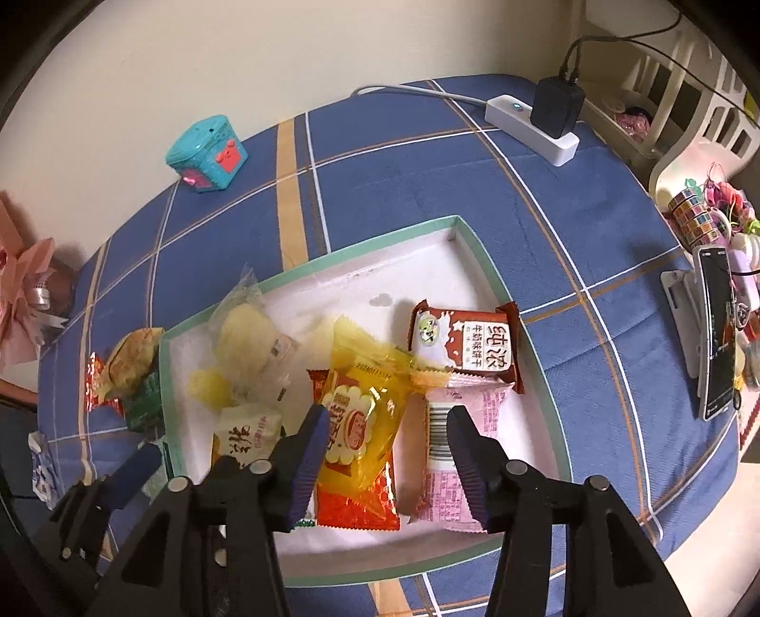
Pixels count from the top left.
[request] When the yellow bread packet seen at x=368, y=386 is pulled away from the white power strip, which side of the yellow bread packet seen at x=368, y=386 goes last, left or right? Answer in JSON.
[reply] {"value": "right"}
[request] With x increasing rightward in the image, would sorting the list [the yellow bread packet seen at x=368, y=386, the white power strip] by descending x leave it unchanged? Answer in JSON.
[reply] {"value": "no"}
[request] A helper must lay a rope straight from the camera to one object. Which requires the longest rope, the white power strip or the yellow bread packet seen at x=368, y=386? Answer in JSON.
[reply] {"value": "the white power strip"}
[request] Going from the top of the image toward the bottom, which do you get to later: the white power strip or the yellow bread packet seen at x=368, y=386? Answer in JSON.
[reply] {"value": "the yellow bread packet"}
[request] A list sorted from nearest to farthest from the camera puts the yellow bread packet seen at x=368, y=386 before the white power strip. Is that order correct or wrong? Answer in JSON.
[reply] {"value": "correct"}
